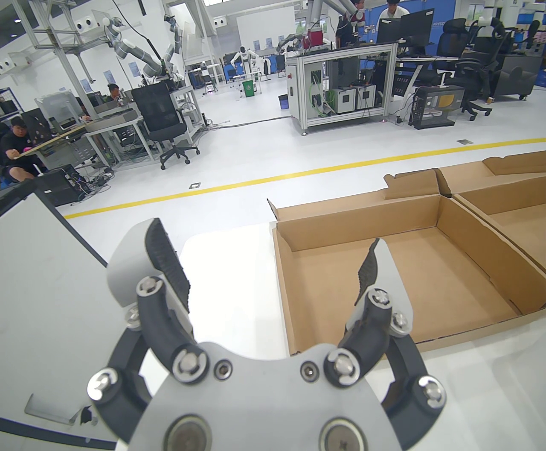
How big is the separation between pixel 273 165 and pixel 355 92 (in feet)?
5.14

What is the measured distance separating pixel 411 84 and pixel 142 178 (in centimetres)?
372.4

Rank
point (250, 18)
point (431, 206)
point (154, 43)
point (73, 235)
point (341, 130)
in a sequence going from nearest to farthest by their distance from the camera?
1. point (431, 206)
2. point (73, 235)
3. point (341, 130)
4. point (154, 43)
5. point (250, 18)

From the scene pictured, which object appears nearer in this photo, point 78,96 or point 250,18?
point 78,96

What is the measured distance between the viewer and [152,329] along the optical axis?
66 mm

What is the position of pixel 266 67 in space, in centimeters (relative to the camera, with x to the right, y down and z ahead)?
(1.8, -457.7, 562.6)

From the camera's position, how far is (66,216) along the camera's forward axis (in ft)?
7.58

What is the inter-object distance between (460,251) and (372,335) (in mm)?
392

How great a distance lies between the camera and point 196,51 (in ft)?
15.50

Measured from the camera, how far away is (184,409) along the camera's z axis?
0.05 m

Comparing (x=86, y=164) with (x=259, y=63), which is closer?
(x=86, y=164)

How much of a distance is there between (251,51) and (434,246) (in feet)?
22.72

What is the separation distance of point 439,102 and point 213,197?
2922mm

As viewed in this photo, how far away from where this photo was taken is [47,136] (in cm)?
256.1

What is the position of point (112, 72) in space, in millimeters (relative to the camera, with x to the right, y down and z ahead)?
(-2881, -2924, 3558)

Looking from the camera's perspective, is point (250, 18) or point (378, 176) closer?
point (378, 176)

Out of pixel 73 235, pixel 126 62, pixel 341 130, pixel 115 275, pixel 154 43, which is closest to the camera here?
pixel 115 275

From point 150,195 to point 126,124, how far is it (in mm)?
1322

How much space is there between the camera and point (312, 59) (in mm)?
2378

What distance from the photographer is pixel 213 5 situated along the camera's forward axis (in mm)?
4673

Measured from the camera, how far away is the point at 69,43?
112.33 inches

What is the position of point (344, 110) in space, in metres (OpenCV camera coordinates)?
(1.063, -1.603, 2.726)

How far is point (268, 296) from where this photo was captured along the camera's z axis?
1.147 ft
